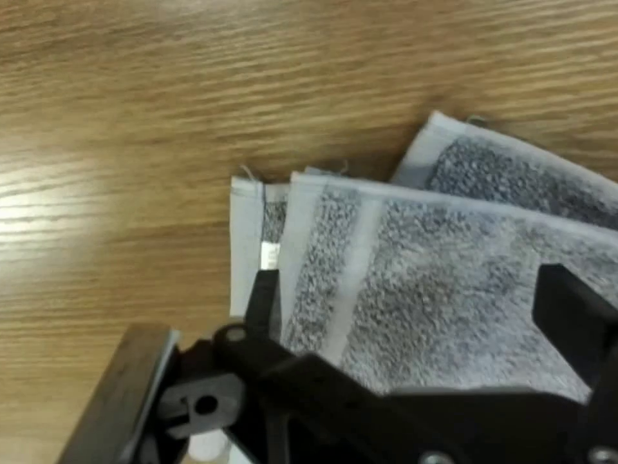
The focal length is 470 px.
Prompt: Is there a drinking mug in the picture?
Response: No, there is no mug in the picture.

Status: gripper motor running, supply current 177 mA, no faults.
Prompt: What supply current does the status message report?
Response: The reported supply current is 177 mA.

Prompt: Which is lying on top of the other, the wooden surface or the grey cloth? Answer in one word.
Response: Cloth

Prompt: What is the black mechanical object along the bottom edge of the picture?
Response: A robot gripper

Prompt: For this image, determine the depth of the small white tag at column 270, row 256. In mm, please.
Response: 223

